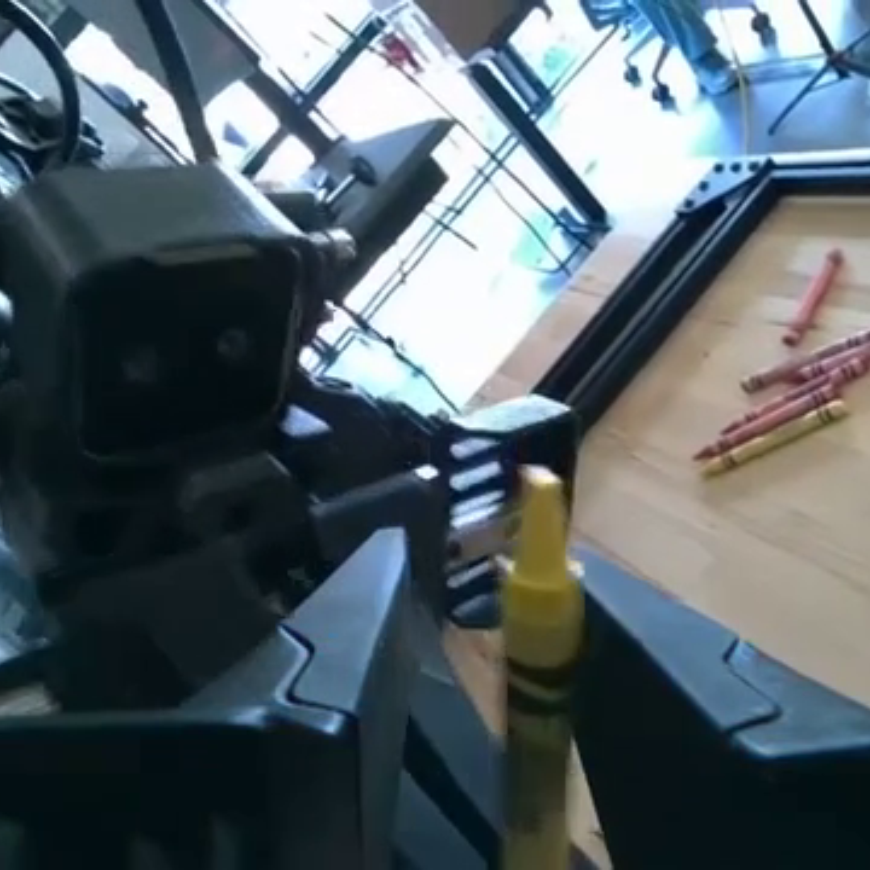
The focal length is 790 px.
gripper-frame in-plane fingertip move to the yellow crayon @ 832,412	right: 222 mm, down: 88 mm
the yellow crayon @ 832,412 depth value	446 mm
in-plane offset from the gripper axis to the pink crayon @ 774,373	right: 210 mm, down: 81 mm
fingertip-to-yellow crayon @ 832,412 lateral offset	right: 222 mm
